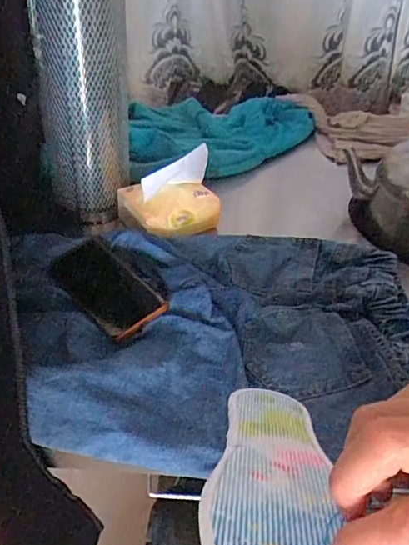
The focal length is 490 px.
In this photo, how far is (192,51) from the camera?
156.2cm

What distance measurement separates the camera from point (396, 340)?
1.703 ft

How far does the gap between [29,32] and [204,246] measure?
32.9 cm

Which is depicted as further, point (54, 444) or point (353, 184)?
point (353, 184)

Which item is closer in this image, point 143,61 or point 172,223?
point 172,223

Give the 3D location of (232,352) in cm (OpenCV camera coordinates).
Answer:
(3.0, 8.6, 52.1)

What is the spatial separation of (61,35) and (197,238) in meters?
0.296

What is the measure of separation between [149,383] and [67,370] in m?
0.082

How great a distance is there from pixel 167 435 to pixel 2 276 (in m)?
0.262

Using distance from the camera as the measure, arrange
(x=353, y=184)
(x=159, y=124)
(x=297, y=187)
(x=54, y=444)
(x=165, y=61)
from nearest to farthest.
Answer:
(x=54, y=444) → (x=353, y=184) → (x=297, y=187) → (x=159, y=124) → (x=165, y=61)

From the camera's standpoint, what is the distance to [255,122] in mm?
986

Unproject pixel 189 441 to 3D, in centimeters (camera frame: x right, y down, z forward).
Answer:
(-1.4, 15.5, 44.8)

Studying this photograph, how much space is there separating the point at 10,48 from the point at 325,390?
1.669 ft

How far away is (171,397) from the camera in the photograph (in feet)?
1.590

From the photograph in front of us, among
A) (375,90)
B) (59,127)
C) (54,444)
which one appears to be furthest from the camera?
(375,90)

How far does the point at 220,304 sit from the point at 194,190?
0.202m

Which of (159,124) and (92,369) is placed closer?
(92,369)

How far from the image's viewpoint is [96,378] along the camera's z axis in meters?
0.476

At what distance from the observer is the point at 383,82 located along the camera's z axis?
1.707m

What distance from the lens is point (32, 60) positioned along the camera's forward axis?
580 millimetres

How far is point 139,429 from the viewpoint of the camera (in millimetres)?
451

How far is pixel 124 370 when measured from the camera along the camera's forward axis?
0.498 m

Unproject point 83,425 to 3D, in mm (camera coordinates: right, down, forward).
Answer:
(-112, 142, 449)
